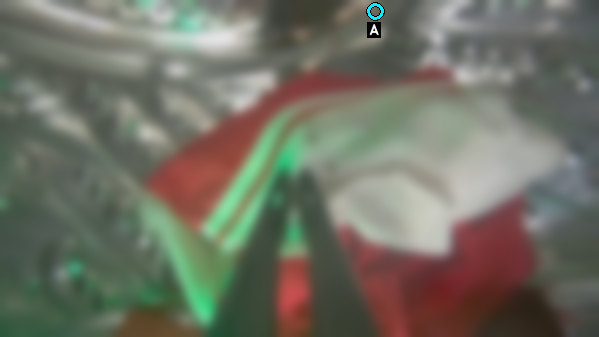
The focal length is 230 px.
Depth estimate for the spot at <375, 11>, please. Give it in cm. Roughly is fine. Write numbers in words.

Twenty-four centimetres.

